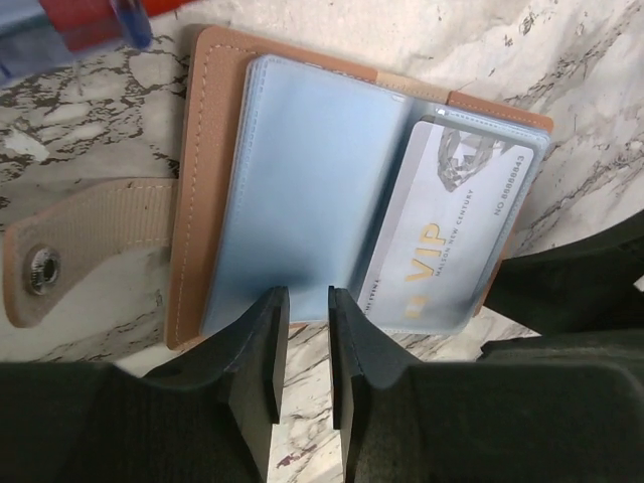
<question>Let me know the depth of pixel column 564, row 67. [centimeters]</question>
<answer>19.1 centimeters</answer>
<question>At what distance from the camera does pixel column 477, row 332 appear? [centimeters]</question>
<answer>27.4 centimeters</answer>
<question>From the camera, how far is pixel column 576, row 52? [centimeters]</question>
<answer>19.0 centimeters</answer>
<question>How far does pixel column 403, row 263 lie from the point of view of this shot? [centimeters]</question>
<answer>15.8 centimeters</answer>
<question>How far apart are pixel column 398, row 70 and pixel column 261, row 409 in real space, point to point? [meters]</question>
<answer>0.119 meters</answer>
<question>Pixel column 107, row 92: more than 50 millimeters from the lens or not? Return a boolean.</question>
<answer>true</answer>
